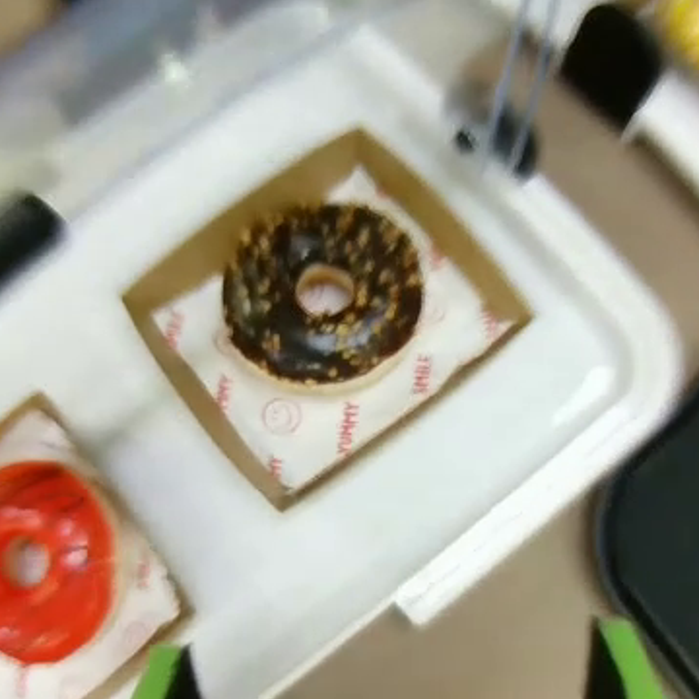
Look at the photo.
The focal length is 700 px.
How wide does the crumb-topped chocolate donut at pixel [338, 243] measure (cm)? Roughly is fine. Answer: about 9 cm
Kindly provide the distance between the crumb-topped chocolate donut at pixel [338, 243] and the white display tray at pixel [433, 509]. [cm] Roughly is fine. Answer: about 13 cm
